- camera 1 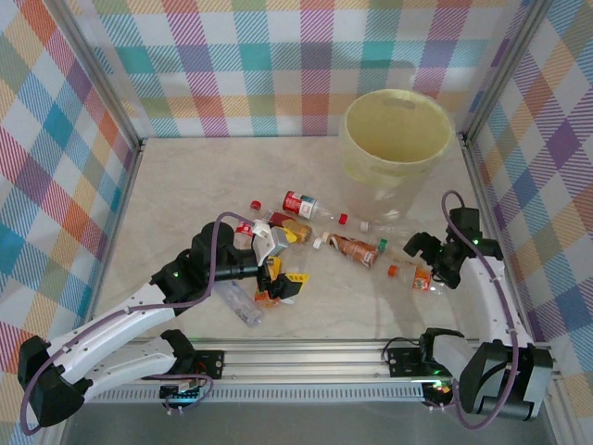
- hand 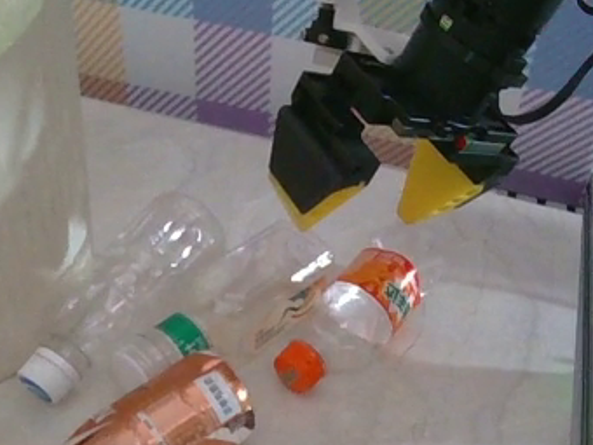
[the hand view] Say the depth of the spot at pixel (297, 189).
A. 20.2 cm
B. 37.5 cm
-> B
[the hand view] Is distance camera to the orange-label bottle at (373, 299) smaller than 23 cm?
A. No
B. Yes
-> A
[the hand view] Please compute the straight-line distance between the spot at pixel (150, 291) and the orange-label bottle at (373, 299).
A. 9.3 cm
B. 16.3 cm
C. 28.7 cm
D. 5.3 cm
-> B
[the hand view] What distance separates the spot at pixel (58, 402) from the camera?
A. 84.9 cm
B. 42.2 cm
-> B
